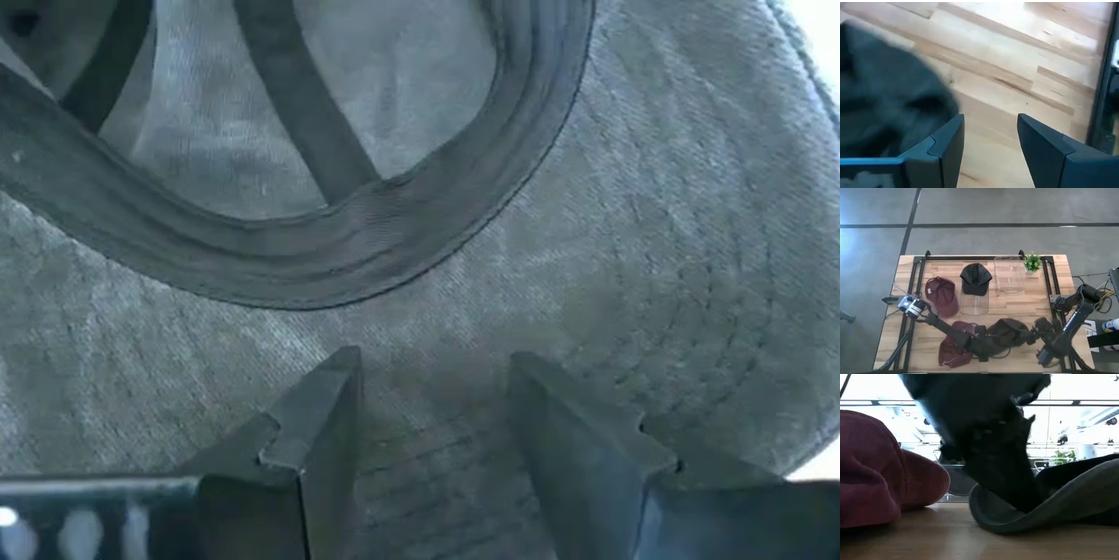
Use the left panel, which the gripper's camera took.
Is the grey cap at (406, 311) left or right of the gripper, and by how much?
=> 8 millimeters left
